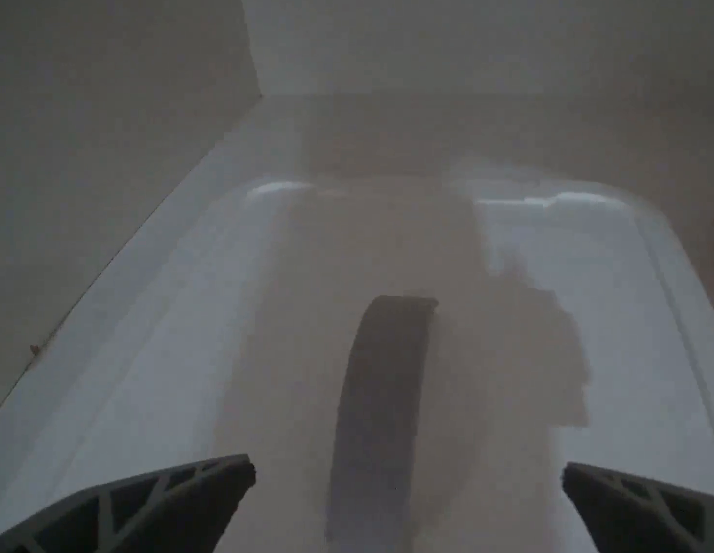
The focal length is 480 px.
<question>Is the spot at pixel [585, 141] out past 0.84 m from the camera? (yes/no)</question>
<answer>No</answer>
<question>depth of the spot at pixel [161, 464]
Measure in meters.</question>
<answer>0.183 m</answer>
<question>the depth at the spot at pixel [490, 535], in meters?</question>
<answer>0.144 m</answer>
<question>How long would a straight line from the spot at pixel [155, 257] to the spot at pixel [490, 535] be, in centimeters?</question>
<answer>26.0 cm</answer>
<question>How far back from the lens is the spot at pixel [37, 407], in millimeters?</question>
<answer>221 mm</answer>
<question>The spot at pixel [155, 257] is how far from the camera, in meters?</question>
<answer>0.309 m</answer>
